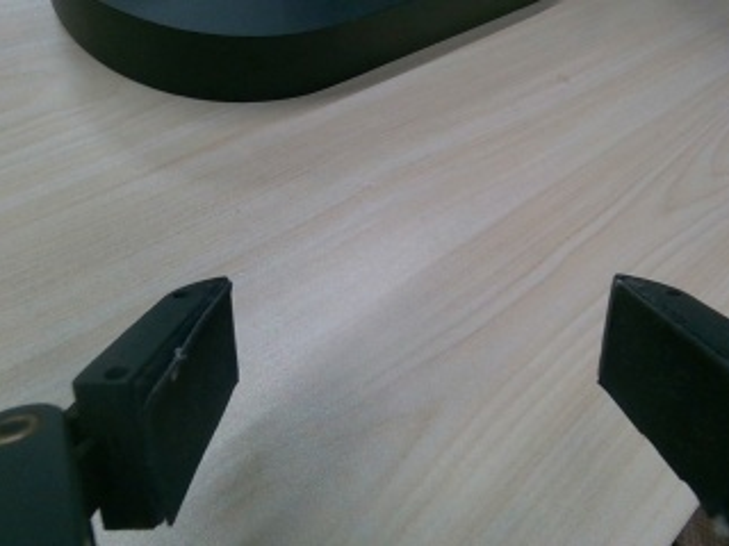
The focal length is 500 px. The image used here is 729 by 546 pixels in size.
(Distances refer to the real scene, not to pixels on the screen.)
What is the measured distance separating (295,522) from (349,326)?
5.7 centimetres

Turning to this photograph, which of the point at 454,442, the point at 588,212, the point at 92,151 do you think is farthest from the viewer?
the point at 588,212

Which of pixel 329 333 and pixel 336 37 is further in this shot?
pixel 336 37

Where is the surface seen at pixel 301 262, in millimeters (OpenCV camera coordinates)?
(-21, -3, 165)

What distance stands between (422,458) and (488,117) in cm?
14.9

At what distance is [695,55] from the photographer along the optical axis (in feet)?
0.895

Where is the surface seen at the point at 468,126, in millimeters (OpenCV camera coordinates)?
(45, -63, 212)

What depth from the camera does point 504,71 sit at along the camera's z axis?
235 millimetres

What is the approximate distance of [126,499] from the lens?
0.066 meters

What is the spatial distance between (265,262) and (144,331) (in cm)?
8.8

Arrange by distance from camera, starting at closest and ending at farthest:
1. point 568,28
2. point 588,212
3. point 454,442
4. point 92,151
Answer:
point 454,442 < point 92,151 < point 588,212 < point 568,28

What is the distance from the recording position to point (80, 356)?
139 millimetres

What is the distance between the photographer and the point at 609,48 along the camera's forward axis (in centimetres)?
26.1

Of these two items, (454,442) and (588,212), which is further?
(588,212)

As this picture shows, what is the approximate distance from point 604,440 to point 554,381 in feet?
0.074

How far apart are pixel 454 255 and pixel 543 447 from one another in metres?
0.069

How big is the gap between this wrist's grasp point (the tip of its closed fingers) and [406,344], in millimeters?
46

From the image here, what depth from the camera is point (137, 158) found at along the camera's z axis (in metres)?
0.175

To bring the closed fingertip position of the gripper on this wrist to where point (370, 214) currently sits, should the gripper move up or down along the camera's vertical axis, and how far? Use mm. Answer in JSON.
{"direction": "up", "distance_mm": 29}

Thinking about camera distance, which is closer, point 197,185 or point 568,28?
point 197,185

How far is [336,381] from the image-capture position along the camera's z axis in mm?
147

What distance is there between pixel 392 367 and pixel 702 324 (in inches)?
3.58

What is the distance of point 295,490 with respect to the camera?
5.14 inches

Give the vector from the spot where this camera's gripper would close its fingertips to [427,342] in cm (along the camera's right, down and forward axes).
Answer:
(0.9, 1.5, 4.5)

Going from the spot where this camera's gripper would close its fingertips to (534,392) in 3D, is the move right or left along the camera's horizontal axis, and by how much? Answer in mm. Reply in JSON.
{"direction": "right", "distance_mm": 42}

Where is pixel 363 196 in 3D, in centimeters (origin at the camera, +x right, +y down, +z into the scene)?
(0.0, -2.8, 18.3)

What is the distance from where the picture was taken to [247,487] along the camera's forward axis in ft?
0.423
